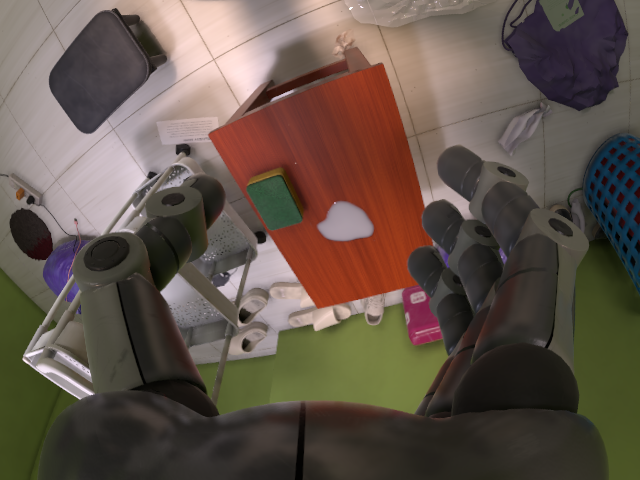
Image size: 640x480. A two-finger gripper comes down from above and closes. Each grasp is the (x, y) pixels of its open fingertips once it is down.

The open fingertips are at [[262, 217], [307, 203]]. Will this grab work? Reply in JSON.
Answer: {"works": true}

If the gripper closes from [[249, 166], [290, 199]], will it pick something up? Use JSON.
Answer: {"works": false, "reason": "finger_hits_object"}

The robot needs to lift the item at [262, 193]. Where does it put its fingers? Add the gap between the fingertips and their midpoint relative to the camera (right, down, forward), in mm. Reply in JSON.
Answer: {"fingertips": [[245, 188], [296, 177]], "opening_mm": 90, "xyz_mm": [-81, -93, 514]}

